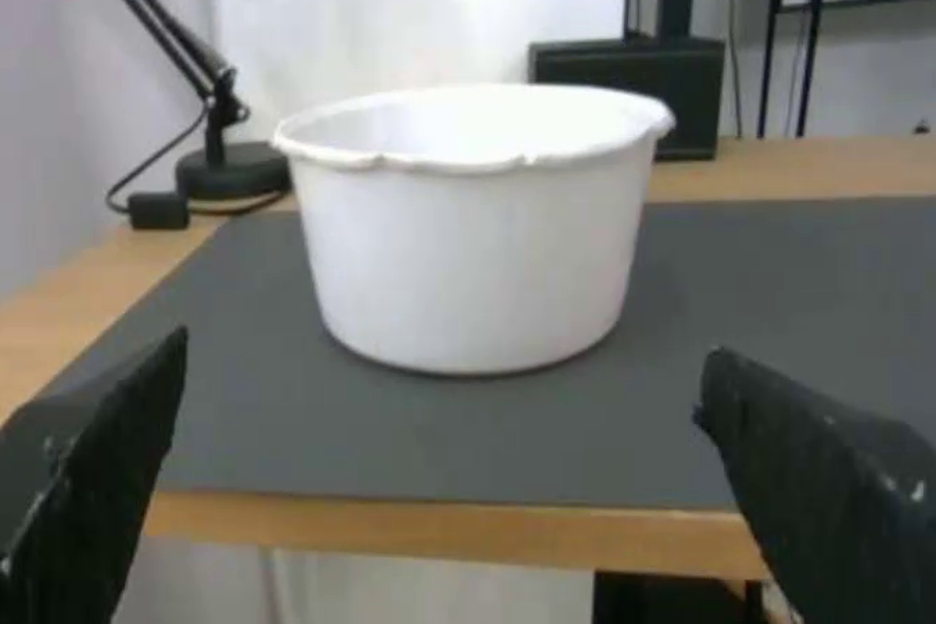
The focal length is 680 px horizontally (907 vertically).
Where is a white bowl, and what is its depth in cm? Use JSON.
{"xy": [472, 211], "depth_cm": 33.3}
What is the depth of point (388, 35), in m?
0.887
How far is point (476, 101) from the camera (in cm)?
51.6
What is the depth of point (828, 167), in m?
0.688
